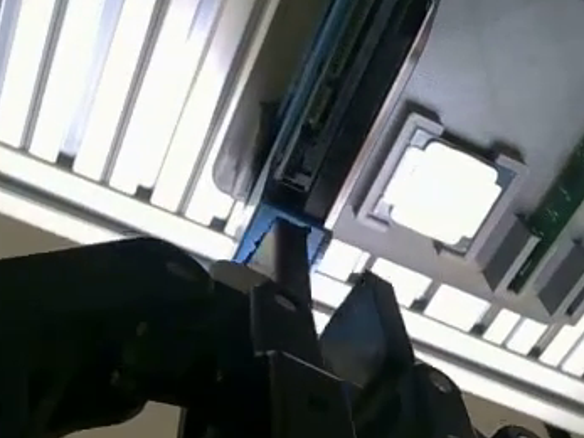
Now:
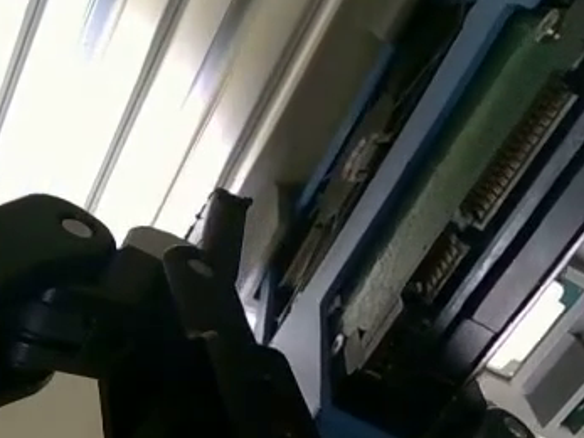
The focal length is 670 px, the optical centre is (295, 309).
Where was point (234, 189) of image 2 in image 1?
[229, 112]
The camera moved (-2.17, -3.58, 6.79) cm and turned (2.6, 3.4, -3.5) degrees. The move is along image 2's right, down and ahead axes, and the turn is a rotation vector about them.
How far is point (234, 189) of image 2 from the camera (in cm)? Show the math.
Same point in image 1: (229, 112)
Lens distortion: small
With the camera's turn undone = (229, 112) rotated by (-2.6, -3.4, 3.5) degrees = (201, 139)
Shift in y = 139 - 189 = -50 px
Pixels from centre = 139 - 309 = -170 px
Depth = (focal length * move down - pixels from centre * move ahead) / shift = (670 * (-3.58) - (-170) * 6.79) / (-50) = (-2398.6 - (-1154.3)) / (-50) = -1244.3 / (-50) = 24.9 cm
